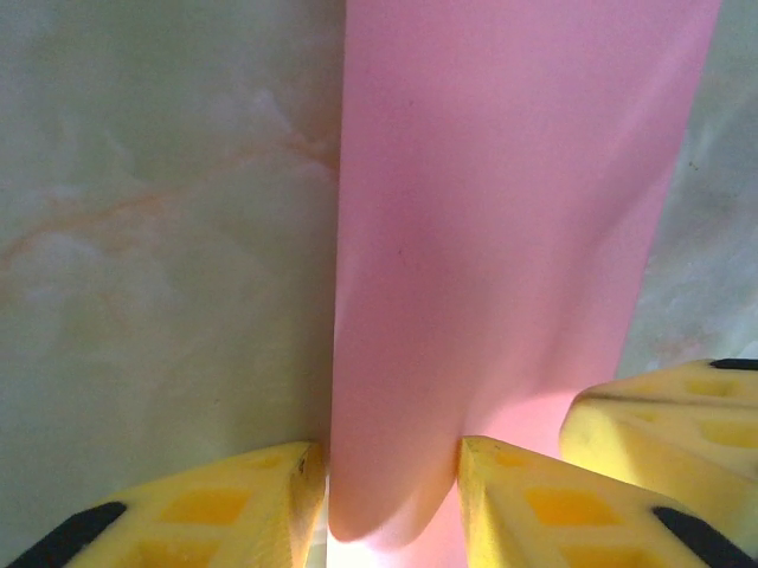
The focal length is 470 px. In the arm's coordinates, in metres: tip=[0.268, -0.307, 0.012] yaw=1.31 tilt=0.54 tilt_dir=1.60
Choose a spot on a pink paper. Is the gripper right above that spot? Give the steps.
Pink paper: pixel (514, 129)
Where the gripper would land: (383, 427)
Error right in the image ≈ 0.026 m
Error up in the image ≈ 0.058 m
Image right, in the arm's axes = (cos(yaw), sin(yaw)) = (cos(1.31), sin(1.31)) = (0.258, 0.966)
Image up, in the arm's axes = (-sin(yaw), cos(yaw)) = (-0.966, 0.258)
Move = error right × image right + error up × image up = 0.026 × (0.258, 0.966) + 0.058 × (-0.966, 0.258) = (-0.049, 0.040) m
Target = tip + move = (0.268, -0.307) + (-0.049, 0.040) = (0.219, -0.267) m
Length of the move = √((-0.049)² + 0.040²) = 0.063 m
Lined up (within 0.02 m)? 0.063 ≥ 0.02, so no
